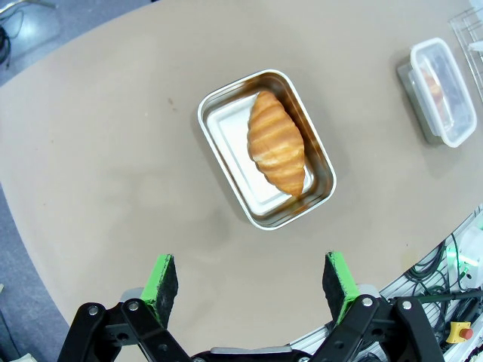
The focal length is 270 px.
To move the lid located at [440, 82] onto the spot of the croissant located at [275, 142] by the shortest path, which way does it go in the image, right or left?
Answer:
left
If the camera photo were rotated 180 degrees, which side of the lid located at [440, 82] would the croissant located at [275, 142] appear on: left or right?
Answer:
right
